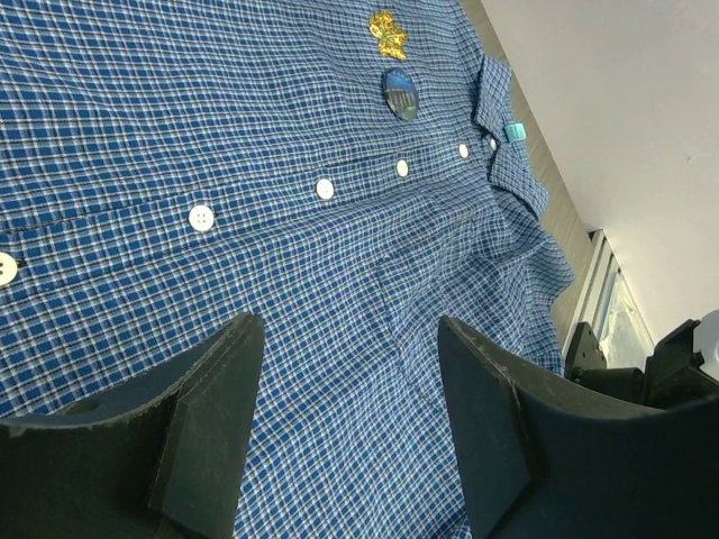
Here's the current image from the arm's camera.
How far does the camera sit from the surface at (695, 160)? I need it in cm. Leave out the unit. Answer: 55.1
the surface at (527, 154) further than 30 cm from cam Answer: yes
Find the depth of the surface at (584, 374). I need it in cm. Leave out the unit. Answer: 45.6
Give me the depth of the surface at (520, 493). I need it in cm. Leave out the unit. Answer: 7.6
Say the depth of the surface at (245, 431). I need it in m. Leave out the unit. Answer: 0.124
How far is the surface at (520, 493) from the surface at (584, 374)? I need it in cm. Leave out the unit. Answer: 43.8
